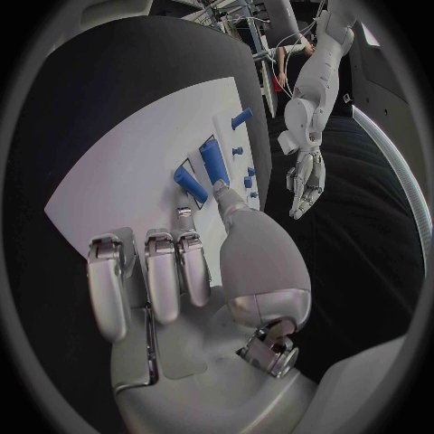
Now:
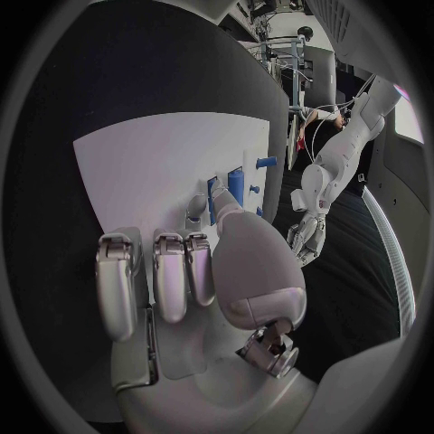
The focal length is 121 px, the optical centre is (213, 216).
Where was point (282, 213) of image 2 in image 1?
[278, 163]
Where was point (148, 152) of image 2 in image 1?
[109, 174]
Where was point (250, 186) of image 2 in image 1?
[232, 150]
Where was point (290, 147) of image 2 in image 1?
[268, 95]
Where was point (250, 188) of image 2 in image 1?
[233, 152]
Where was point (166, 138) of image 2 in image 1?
[122, 151]
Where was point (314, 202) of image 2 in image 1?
[304, 138]
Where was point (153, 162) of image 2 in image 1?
[117, 180]
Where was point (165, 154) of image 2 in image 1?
[125, 166]
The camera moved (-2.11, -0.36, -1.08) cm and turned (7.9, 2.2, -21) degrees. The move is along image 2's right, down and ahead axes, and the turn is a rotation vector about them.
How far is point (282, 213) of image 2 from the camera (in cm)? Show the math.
In image 1: (278, 163)
Lens distortion: too large to triangulate
Depth by eye ≈ 129.1 cm
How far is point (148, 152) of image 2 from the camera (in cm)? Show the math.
In image 1: (109, 174)
Lens distortion: too large to triangulate
Depth by eye ≈ 9.2 cm
